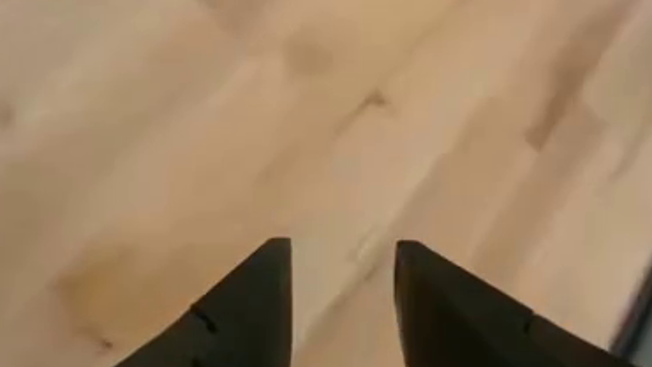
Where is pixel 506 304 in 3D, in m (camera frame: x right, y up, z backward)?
(0.025, -0.016, -0.080)

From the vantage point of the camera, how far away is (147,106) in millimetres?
221

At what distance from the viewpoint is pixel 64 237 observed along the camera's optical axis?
0.667 feet

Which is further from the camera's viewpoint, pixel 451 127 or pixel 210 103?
pixel 451 127

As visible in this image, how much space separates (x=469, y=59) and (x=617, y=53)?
0.111 metres

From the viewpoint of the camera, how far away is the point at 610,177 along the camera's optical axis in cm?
32.6

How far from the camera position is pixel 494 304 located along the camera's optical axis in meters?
0.080

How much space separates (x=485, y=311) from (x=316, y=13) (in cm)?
20.6

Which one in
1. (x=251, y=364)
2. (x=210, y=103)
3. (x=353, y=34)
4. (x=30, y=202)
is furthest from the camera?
(x=353, y=34)

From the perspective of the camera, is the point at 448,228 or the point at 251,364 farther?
the point at 448,228

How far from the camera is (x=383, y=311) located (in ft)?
0.837

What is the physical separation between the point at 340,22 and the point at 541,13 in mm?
127

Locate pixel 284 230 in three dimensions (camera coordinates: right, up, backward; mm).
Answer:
(-18, -19, -240)

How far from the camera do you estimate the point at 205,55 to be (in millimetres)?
233

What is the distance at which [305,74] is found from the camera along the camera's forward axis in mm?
252

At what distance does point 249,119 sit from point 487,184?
12.6cm

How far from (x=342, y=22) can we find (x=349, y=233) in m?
0.098

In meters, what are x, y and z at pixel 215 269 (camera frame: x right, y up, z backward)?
(-0.044, -0.034, -0.226)

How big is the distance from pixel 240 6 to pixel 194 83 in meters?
0.042

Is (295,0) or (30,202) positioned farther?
(295,0)

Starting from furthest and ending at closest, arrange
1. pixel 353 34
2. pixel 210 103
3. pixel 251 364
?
pixel 353 34 > pixel 210 103 > pixel 251 364

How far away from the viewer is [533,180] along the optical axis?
30.1 centimetres

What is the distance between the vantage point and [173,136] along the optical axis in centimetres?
22.4
